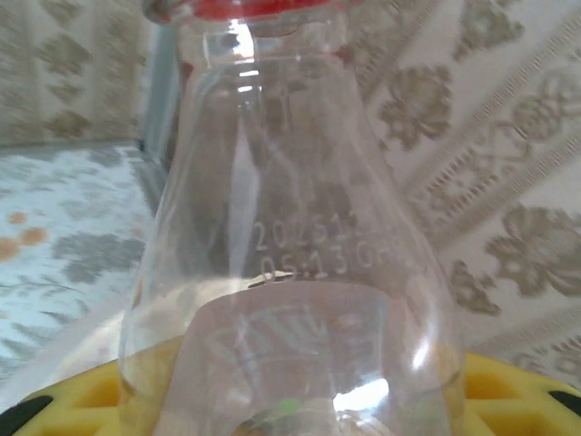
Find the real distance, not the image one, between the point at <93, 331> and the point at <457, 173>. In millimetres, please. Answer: 274 mm
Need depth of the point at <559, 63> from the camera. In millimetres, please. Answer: 207 mm
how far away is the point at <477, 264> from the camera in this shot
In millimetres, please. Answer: 275 mm
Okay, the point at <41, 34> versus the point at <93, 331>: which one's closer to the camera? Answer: the point at <93, 331>
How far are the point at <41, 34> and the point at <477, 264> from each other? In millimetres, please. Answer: 607 mm
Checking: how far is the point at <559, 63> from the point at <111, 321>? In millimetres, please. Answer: 312 mm
